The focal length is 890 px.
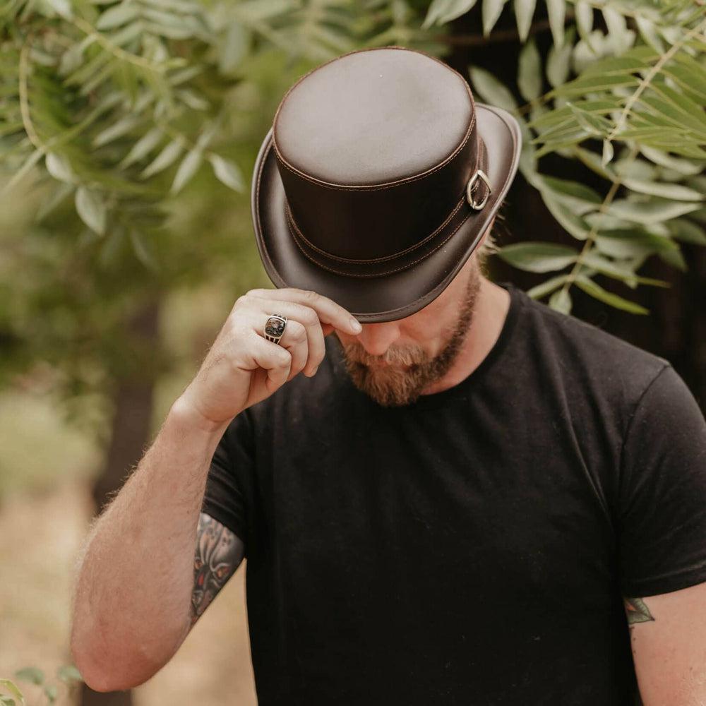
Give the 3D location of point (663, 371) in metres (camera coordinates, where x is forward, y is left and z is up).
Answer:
(2.25, -0.79, -0.05)

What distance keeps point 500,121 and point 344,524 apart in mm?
1171

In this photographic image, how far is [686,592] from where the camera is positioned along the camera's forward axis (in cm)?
208

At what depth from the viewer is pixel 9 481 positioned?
9828mm

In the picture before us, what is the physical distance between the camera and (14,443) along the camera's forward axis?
964 cm

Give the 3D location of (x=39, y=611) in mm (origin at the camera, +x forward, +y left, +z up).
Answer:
(9000, 3164, -2609)

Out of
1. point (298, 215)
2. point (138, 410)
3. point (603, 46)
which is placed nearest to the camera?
point (298, 215)

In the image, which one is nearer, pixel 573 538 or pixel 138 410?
pixel 573 538

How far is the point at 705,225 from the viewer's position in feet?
9.59

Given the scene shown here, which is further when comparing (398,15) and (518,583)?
(398,15)

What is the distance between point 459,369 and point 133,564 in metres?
1.00

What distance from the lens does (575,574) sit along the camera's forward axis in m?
2.28

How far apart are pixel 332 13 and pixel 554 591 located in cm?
201

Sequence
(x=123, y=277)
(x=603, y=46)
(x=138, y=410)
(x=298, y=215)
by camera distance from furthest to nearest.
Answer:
(x=138, y=410)
(x=123, y=277)
(x=603, y=46)
(x=298, y=215)

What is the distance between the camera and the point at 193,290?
195 inches

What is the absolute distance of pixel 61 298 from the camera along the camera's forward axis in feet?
15.8

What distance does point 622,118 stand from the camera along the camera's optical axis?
221 cm

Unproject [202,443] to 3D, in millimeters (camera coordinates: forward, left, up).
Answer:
(2217, 373, -224)

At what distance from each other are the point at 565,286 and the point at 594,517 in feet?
2.51

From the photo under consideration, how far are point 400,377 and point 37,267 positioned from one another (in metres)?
3.14

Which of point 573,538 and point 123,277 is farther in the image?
point 123,277

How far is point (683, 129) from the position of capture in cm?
216

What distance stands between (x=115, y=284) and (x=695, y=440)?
3.43 m
